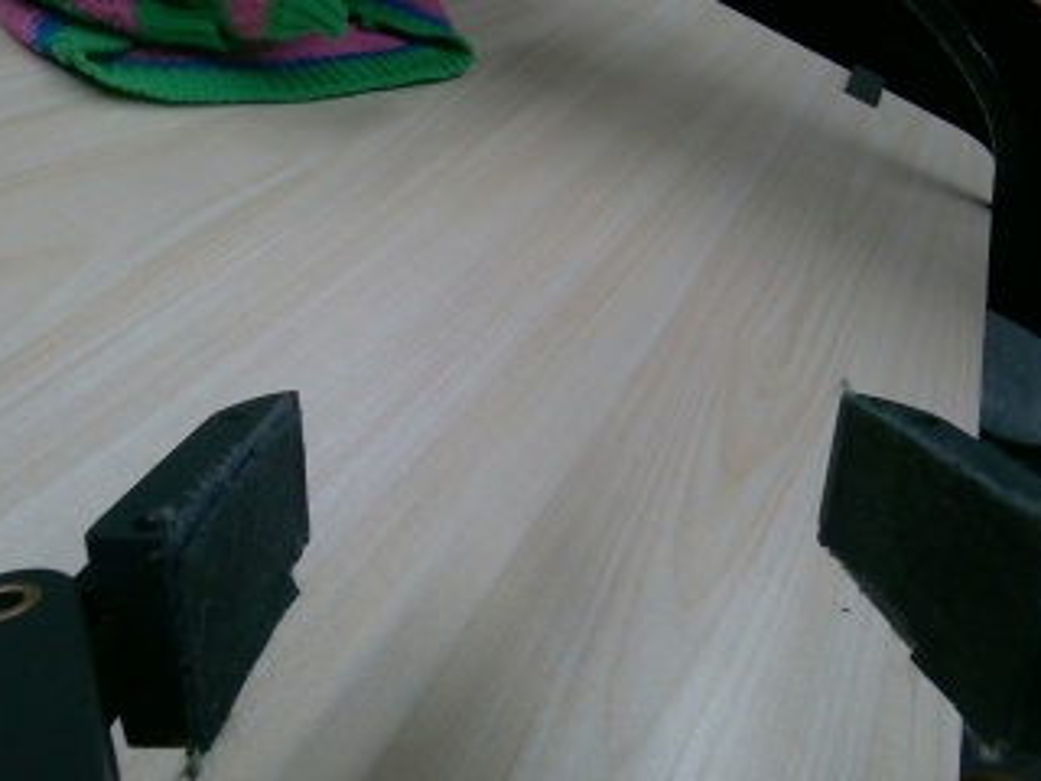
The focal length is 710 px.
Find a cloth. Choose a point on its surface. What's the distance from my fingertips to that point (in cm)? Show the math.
Where the fingertips would meet: pixel (564, 437), depth ≈ 11.4 cm
Cloth: pixel (167, 50), depth ≈ 23.1 cm
Forward = object depth − fingertip depth = 23.1 − 11.4 = 11.7 cm
Right of the fingertips ≈ -12.0 cm
Down from the fingertips ≈ -12.0 cm
Distance = √(forward² + right² + down²) = √(11.7² + (-12.0)² + (-12.0)²) = 20.6 cm
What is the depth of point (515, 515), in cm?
16.3
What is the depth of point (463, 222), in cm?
22.6
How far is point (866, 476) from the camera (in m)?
0.09
